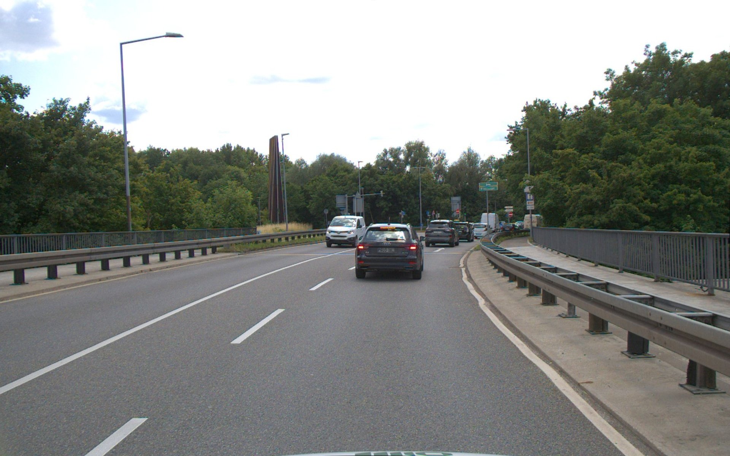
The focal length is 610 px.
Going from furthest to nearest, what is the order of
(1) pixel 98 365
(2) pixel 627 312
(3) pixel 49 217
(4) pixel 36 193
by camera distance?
1. (3) pixel 49 217
2. (4) pixel 36 193
3. (1) pixel 98 365
4. (2) pixel 627 312

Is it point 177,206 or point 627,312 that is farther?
point 177,206

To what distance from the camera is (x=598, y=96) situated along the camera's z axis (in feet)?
202

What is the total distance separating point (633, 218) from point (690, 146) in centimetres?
1004

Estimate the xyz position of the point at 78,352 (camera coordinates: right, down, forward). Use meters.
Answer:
(-3.42, 1.43, 7.18)

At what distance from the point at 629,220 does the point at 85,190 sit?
28779mm

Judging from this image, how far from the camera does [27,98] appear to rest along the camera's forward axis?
93.9 ft

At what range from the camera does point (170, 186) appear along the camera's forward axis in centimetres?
3968

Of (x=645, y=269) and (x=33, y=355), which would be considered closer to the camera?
(x=33, y=355)

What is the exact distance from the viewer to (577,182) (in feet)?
137

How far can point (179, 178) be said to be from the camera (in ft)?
128

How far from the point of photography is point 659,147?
38.6 meters

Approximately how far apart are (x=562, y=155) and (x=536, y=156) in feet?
15.5

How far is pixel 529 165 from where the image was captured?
169 feet

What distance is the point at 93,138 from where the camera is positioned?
25.8 m

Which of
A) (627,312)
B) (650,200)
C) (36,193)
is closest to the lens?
(627,312)

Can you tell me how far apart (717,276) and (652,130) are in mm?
36447

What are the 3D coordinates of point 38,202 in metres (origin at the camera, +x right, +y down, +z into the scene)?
(-14.90, -0.94, 27.51)

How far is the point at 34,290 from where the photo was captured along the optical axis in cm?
1300

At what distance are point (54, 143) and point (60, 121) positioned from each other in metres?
2.77

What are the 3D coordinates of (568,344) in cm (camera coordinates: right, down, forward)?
(233, 136, 726)

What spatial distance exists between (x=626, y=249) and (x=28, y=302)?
42.4 feet

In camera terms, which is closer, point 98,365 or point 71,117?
point 98,365
